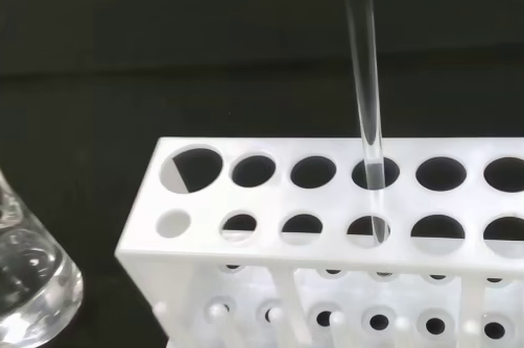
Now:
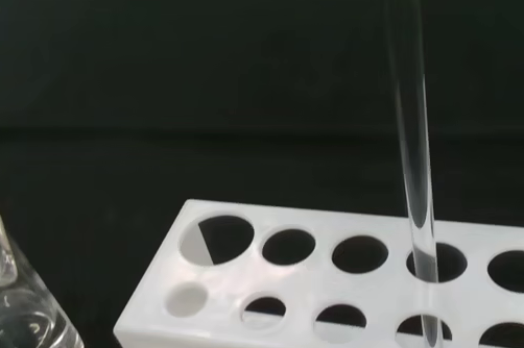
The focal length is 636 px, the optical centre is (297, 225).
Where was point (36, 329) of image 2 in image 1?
[35, 263]
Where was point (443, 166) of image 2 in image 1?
[379, 85]
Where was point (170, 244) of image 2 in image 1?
[152, 177]
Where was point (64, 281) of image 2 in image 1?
[49, 220]
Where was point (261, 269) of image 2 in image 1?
[233, 191]
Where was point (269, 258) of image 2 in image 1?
[238, 182]
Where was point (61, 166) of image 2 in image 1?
[25, 113]
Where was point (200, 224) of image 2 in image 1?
[174, 158]
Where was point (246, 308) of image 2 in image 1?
[224, 226]
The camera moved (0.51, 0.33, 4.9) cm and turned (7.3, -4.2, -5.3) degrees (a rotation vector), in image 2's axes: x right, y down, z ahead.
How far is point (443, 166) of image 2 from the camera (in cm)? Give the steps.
In image 1: (379, 85)
Lens distortion: small
Without the rotation = (379, 85) rotated by (-7.3, 4.2, 5.3) degrees = (434, 177)
Parallax in y = 177 - 166 = 11 px
Pixels from centre = 177 - 225 = -48 px
Depth = (focal length * move down - pixels from centre * move ahead) / parallax = (636 * 0.33 - (-48) * 4.9) / 11 = (209.88 - (-235.2)) / 11 = 445.08 / 11 = 40.5 cm
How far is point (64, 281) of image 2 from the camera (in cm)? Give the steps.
In image 1: (49, 220)
Lens distortion: small
Without the rotation = (49, 220) rotated by (-7.3, 4.2, 5.3) degrees = (98, 280)
Parallax in x = 98 - 64 = 34 px
Pixels from centre = 98 - 297 = -199 px
Depth = (focal length * move right - pixels from centre * move ahead) / parallax = (636 * 0.51 - (-199) * 4.9) / 34 = (324.36 - (-975.1)) / 34 = 1299.46 / 34 = 38.2 cm
